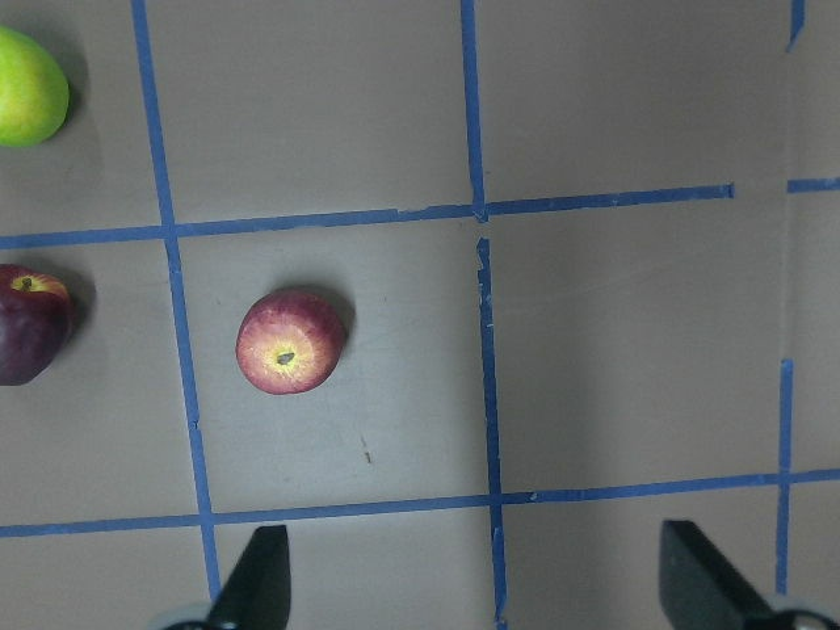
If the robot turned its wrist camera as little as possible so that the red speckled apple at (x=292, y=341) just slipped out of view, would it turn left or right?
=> right
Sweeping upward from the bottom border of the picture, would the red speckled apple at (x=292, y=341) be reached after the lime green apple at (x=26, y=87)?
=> no
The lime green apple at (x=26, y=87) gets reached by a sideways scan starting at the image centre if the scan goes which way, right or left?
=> left
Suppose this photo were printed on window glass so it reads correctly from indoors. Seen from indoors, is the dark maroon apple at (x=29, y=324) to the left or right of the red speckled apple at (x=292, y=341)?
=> left
